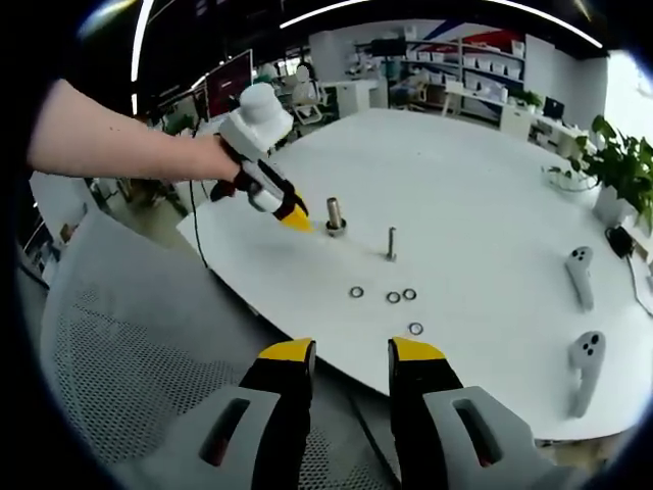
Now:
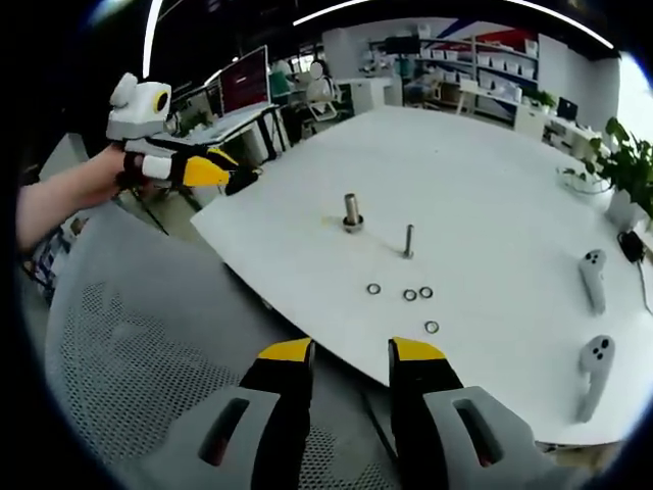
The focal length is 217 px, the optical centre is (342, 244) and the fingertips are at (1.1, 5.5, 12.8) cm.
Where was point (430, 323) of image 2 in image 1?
[414, 324]
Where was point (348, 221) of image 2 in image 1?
[331, 224]
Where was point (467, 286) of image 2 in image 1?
[452, 287]
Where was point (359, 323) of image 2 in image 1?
[344, 326]
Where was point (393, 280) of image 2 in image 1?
[376, 283]
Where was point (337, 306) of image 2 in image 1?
[321, 311]
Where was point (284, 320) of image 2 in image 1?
[270, 325]
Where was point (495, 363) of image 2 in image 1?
[484, 363]
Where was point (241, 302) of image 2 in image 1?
[228, 308]
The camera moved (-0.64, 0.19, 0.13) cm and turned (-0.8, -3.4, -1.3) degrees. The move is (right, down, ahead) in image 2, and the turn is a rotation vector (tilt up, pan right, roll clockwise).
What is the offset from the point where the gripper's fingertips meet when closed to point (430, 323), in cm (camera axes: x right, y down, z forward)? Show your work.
Match in image 1: (414, 324)
Lens distortion: too large to triangulate
Estimated depth ≈ 24.3 cm
Right of the camera ≈ 11.0 cm
Down from the camera ≈ 9.9 cm
From the fingertips = (right, down, depth) − fingertips = (11.0, 9.9, 24.3) − (1.1, 5.5, 12.8) = (9.9, 4.4, 11.5) cm
Is that point where the fingertips would close? no
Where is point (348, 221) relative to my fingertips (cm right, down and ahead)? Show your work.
Match in image 1: (331, 224)
Lens distortion: small
With the camera's turn undone = (331, 224) rotated by (0.8, 3.4, 1.3) degrees = (344, 221)
Disparity in x = 344 − 348 = -4 px, too small to triangulate
Estimated depth ≈ 36.4 cm
Right of the camera = (x − centre x) × depth / focal length = (348 − 342) × 36.4 / 217 = 1.0 cm
Down from the camera = (y − centre y) × depth / focal length = (221 − 244) × 36.4 / 217 = -3.9 cm
From the fingertips = (right, down, depth) − fingertips = (1.0, -3.9, 36.4) − (1.1, 5.5, 12.8) = (-0.1, -9.4, 23.6) cm
Is that point where the fingertips would close? no
